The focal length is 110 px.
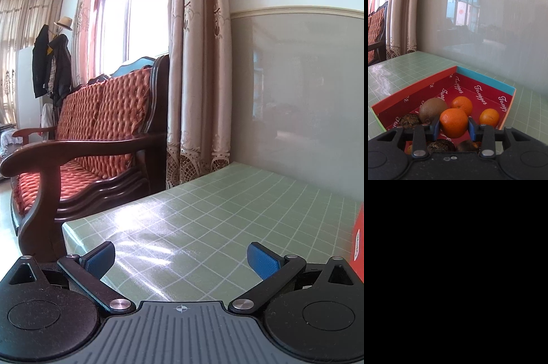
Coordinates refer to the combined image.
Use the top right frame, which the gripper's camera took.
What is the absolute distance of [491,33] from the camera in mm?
410

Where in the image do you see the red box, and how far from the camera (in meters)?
(419, 87), 0.228 meters

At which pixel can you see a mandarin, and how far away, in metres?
[453,123], 0.111 metres

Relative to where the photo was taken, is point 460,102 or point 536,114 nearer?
point 460,102

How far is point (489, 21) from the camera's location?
39.4cm

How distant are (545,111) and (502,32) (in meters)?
0.32

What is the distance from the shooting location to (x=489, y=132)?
81mm

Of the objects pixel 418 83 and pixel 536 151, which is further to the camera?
pixel 418 83

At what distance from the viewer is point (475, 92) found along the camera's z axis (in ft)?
1.01

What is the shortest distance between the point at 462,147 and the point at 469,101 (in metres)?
0.10

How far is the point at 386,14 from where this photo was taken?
56.7 centimetres

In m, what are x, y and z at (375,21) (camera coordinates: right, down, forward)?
(-0.706, -0.596, 0.678)

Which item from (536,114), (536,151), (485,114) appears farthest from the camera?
(536,114)

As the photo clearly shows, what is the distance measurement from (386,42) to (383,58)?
0.15 m

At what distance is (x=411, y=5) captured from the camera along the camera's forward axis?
1.611 feet

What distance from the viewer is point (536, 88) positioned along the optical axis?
38.0cm

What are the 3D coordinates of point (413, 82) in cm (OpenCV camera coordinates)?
(-13.3, -2.4, 32.8)

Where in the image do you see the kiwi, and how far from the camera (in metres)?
[433,110], 0.180 metres

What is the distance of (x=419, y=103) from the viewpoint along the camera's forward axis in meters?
0.24

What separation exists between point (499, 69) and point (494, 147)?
43.4 centimetres
